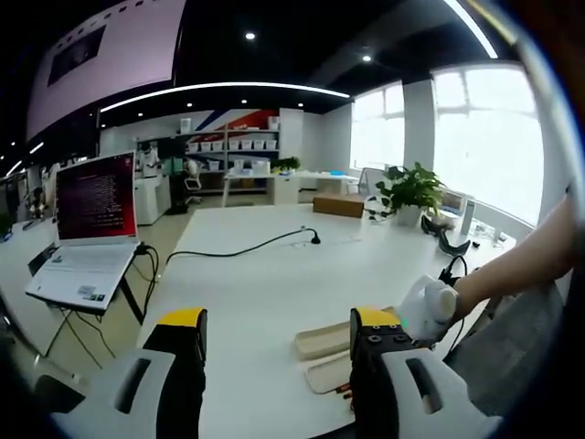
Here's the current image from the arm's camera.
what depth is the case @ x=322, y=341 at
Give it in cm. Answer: 30.6 centimetres, roughly.
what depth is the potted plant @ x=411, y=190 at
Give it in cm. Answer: 85.0 centimetres, roughly.
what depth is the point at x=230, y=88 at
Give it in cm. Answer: 395.7 centimetres, roughly.
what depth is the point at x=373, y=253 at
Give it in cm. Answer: 62.2 centimetres, roughly.
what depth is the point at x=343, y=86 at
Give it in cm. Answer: 356.3 centimetres, roughly.
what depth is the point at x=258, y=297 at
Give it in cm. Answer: 43.1 centimetres, roughly.
